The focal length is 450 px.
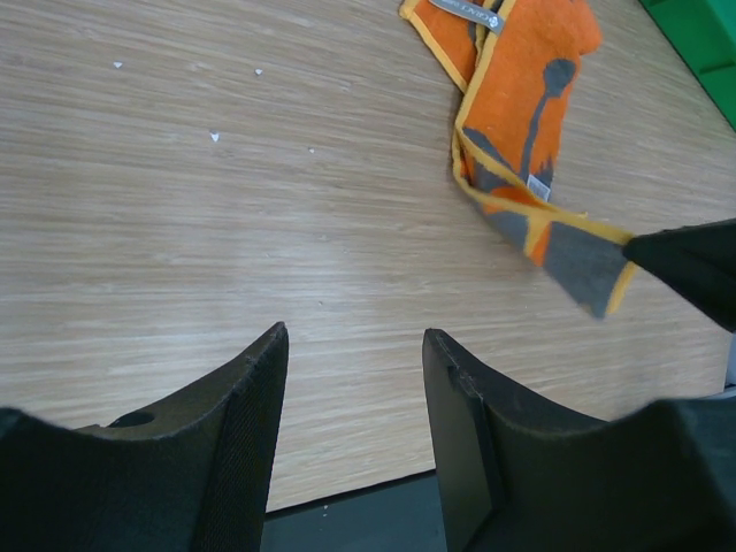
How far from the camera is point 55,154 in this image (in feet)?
0.804

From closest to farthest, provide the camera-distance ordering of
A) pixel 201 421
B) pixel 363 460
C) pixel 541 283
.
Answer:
pixel 201 421
pixel 363 460
pixel 541 283

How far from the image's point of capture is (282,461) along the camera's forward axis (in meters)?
0.334

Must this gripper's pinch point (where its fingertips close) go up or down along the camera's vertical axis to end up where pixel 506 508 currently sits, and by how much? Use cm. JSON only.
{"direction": "down", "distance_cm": 1.7}

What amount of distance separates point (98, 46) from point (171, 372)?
195mm

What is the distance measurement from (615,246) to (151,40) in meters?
0.321

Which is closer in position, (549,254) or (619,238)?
(619,238)

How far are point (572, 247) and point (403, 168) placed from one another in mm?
141

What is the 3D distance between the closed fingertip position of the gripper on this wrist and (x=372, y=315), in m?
0.210

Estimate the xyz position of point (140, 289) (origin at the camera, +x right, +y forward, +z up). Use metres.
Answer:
(-0.139, 0.274, -0.007)

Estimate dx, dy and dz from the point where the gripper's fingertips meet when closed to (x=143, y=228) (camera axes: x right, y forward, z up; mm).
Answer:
(-133, 122, 49)

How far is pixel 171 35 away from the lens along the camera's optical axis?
0.266m

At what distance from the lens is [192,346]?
0.962 feet

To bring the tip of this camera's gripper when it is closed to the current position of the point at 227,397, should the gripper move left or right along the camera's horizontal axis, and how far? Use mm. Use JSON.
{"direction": "left", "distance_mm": 23}

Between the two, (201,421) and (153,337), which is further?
(153,337)

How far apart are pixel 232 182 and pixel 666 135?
51.5 centimetres

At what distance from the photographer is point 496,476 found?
7.2cm

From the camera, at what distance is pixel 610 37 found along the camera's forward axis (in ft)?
1.518

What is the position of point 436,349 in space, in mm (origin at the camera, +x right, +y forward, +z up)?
(18, 120, -19)

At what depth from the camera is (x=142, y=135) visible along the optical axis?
265mm

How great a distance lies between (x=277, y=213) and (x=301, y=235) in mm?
23

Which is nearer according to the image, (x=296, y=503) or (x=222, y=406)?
(x=222, y=406)

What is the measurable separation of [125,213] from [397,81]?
216 millimetres

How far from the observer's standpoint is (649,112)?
0.510 meters

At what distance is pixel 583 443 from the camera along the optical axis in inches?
1.78

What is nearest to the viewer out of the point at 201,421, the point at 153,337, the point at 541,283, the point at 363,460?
the point at 201,421

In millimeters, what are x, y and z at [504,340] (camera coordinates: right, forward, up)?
(131, 436, -60)
